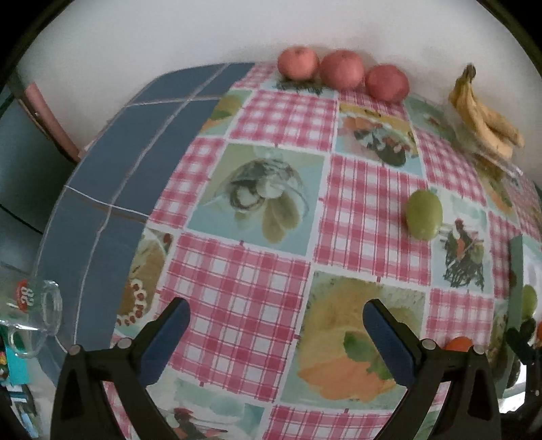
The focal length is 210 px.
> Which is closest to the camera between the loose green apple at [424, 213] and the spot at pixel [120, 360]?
spot at pixel [120, 360]
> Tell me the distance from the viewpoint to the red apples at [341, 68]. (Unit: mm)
233
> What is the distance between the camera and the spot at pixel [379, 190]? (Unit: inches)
7.8
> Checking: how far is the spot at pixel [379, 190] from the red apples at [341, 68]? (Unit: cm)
21.8
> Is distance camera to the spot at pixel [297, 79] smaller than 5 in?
nope
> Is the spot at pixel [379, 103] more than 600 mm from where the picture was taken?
nope
